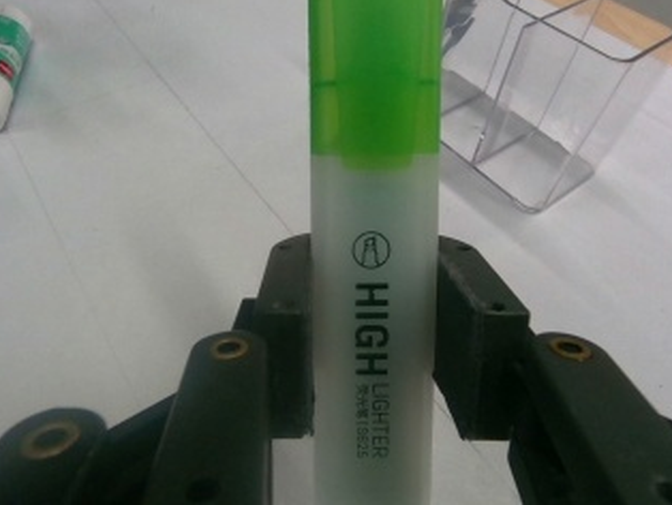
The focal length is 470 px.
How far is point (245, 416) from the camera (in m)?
0.056
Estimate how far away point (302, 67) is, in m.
0.306
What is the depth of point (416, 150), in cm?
7.9
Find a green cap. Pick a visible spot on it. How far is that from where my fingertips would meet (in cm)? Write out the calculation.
Where the fingertips would meet: at (365, 274), depth ≈ 11.2 cm
Green cap: at (375, 28), depth ≈ 7.5 cm
Forward = object depth - fingertip depth = 7.5 - 11.2 = -3.7 cm
Right of the fingertips ≈ -0.1 cm
Down from the fingertips ≈ -4.2 cm
Total distance = √(forward² + right² + down²) = √((-3.7)² + (-0.1)² + (-4.2)²) = 5.6 cm
